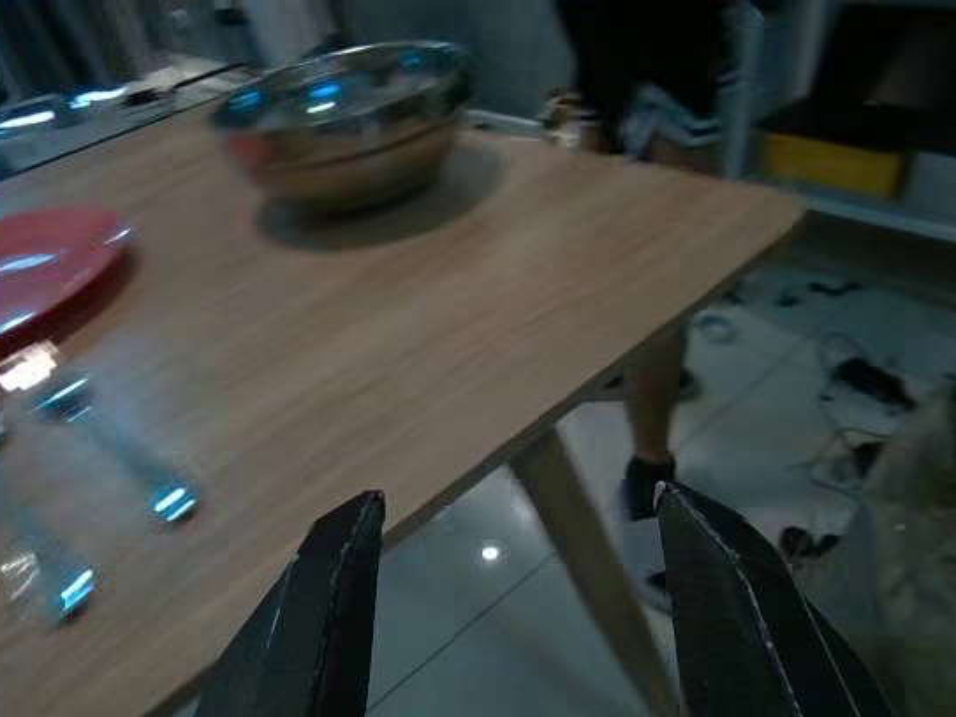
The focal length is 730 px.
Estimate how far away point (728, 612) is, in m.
0.08
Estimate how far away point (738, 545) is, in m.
0.09
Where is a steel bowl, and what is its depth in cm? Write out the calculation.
Location: (352, 131)
Edge pixels: (236, 163), (469, 94)
Span in the image = √((469 - 236)² + (163 - 94)²) = 243 px
Real span ≈ 15.7 cm
Depth = focal length · real span / span in the image = 730 · 15.7 / 243 = 47.2 cm
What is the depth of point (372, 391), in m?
0.35
